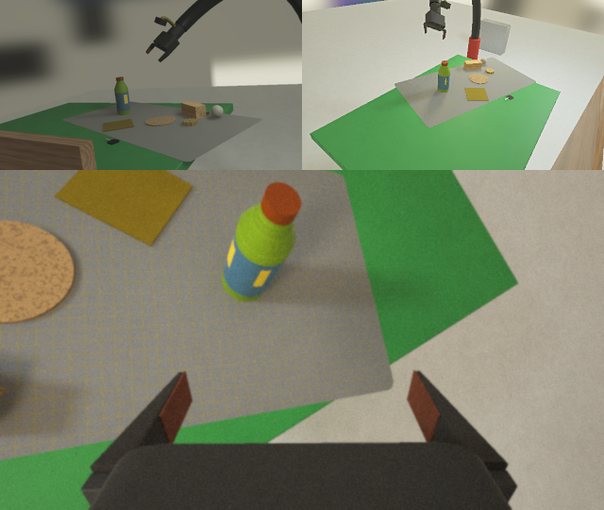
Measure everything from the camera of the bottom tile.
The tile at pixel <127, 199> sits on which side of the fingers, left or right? left
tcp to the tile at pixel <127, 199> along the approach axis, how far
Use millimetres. 266 mm
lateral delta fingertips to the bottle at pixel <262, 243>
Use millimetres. 32 mm to the left
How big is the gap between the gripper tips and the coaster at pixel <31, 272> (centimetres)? 30.3 cm
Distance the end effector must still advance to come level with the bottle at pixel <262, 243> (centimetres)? 15.9 cm
